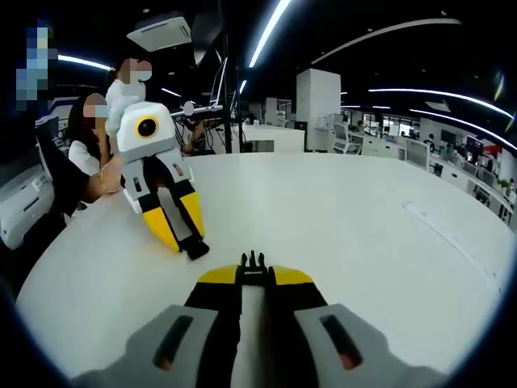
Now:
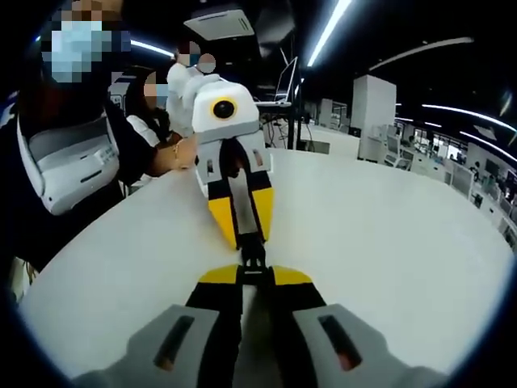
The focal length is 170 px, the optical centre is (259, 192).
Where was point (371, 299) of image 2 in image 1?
hidden
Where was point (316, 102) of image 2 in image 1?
[260, 102]
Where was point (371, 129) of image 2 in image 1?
[318, 120]
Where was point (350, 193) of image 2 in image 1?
[275, 188]
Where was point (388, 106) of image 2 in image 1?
[332, 96]
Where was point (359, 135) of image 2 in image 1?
[306, 128]
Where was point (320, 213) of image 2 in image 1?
[231, 217]
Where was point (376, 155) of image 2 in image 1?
[325, 144]
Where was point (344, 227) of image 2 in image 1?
[258, 229]
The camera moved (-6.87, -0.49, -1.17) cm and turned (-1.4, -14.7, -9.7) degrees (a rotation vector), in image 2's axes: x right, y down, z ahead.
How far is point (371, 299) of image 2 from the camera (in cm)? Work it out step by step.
Match in image 1: hidden, so can't triangulate
Depth ≈ 9.8 cm
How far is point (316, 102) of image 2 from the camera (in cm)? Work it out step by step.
Match in image 1: (260, 102)
Lens distortion: too large to triangulate
Depth ≈ 461.5 cm
